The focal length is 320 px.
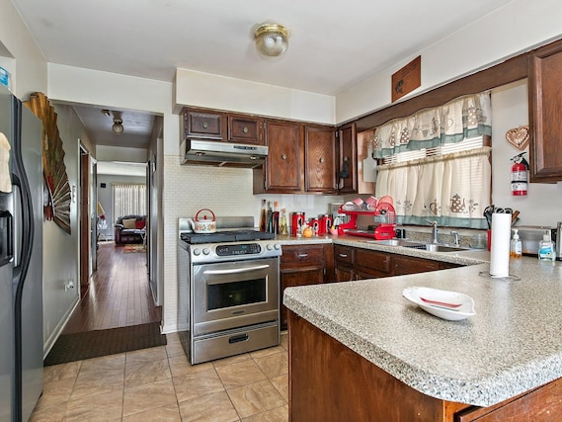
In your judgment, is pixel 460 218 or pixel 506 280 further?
pixel 460 218

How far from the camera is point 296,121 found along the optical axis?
133 inches

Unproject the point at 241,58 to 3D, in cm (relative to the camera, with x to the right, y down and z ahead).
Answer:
(-33, -126, 265)

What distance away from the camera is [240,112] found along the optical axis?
3.07 metres

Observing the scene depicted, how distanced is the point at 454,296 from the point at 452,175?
6.64ft

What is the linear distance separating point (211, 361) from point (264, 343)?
45 centimetres

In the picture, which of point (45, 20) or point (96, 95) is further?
point (96, 95)

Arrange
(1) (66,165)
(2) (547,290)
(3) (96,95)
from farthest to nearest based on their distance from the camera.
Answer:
(1) (66,165)
(3) (96,95)
(2) (547,290)

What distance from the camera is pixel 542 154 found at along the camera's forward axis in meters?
1.77

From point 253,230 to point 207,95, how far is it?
136 cm

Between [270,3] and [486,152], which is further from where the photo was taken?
[486,152]

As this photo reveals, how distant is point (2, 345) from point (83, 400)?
0.87 m

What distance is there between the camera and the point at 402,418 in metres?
0.66

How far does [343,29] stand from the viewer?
7.34 ft

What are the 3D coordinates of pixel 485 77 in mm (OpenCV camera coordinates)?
(1393, -910, 2213)

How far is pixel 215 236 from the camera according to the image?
2.62 meters

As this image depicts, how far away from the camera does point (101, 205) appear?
1103 centimetres

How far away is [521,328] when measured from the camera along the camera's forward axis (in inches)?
30.5

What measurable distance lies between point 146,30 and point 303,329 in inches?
89.3

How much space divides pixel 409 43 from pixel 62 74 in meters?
2.87

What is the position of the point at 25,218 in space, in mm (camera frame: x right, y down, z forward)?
(-1244, 38, 1536)

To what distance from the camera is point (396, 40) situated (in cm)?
239

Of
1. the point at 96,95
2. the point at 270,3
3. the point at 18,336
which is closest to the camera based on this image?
the point at 18,336
